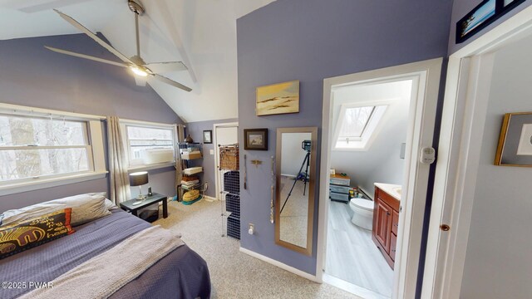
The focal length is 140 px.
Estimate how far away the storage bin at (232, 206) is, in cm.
201.6
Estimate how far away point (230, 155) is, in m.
1.876
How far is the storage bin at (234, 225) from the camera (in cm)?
203.5
